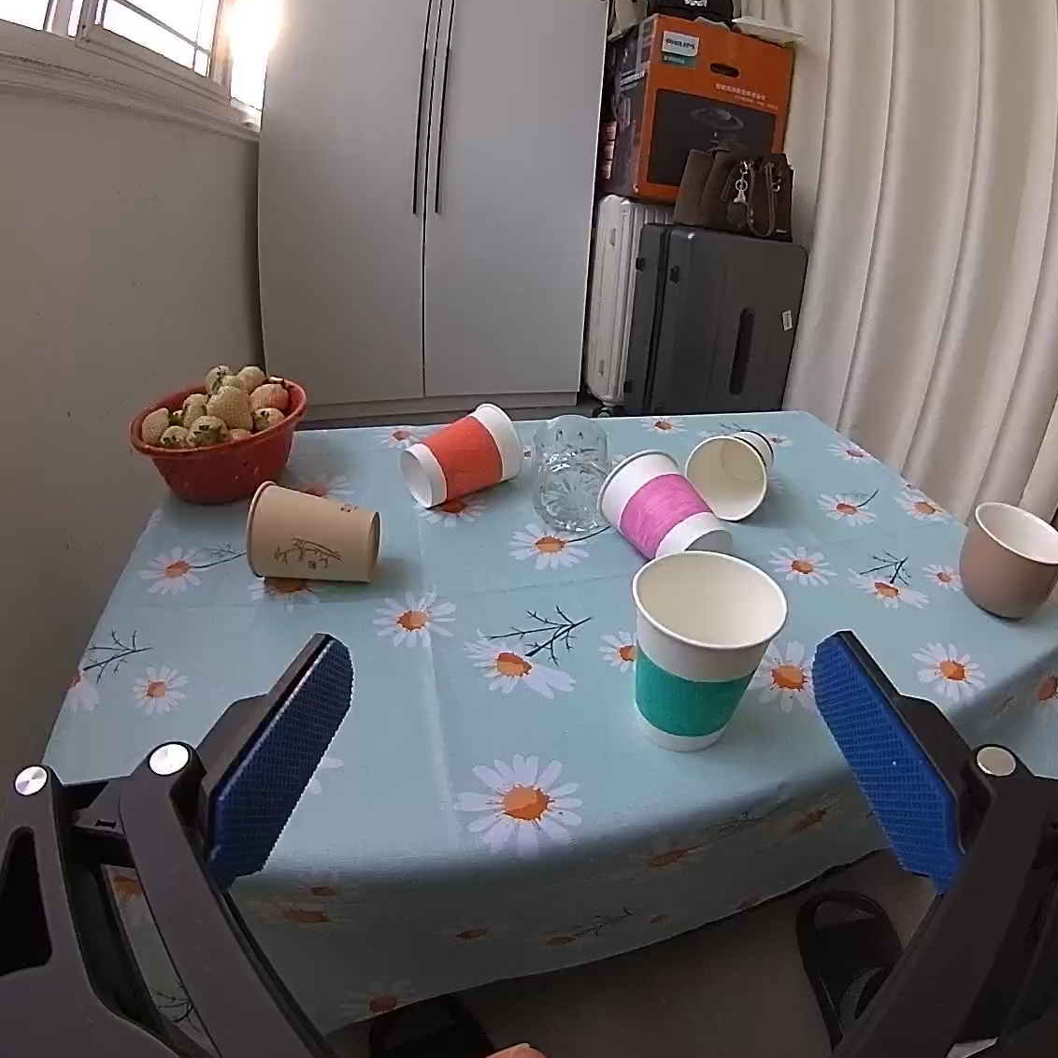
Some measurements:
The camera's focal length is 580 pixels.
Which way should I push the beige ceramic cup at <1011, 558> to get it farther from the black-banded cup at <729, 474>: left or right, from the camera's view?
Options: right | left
right
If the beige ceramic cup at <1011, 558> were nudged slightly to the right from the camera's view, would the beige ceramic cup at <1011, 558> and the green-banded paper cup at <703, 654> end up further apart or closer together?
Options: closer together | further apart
further apart
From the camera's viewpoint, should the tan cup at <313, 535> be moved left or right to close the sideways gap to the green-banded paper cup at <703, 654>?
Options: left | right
right
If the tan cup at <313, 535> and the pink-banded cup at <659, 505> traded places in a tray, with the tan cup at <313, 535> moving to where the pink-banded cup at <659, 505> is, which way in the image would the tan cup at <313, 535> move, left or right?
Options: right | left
right
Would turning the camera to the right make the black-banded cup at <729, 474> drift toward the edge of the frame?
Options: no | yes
no
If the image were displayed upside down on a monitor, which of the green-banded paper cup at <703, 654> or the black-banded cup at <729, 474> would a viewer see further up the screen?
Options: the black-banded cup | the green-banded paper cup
the green-banded paper cup
